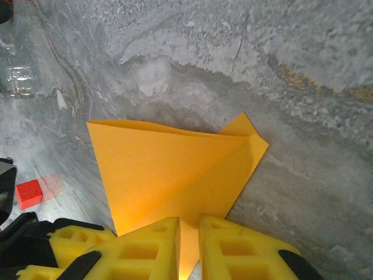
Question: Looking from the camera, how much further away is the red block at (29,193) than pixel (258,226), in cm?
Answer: ~27.6 cm

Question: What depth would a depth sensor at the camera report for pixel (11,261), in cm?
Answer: ~15.1 cm

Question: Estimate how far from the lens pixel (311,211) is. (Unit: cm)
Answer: ~6.7 cm

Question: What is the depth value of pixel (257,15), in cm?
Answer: ~6.4 cm

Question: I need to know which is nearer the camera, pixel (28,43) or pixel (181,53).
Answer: pixel (181,53)

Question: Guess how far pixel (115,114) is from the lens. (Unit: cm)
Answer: ~13.5 cm

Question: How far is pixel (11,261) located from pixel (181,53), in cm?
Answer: ~17.4 cm

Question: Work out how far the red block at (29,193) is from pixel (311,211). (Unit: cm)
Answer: ~41.4 cm

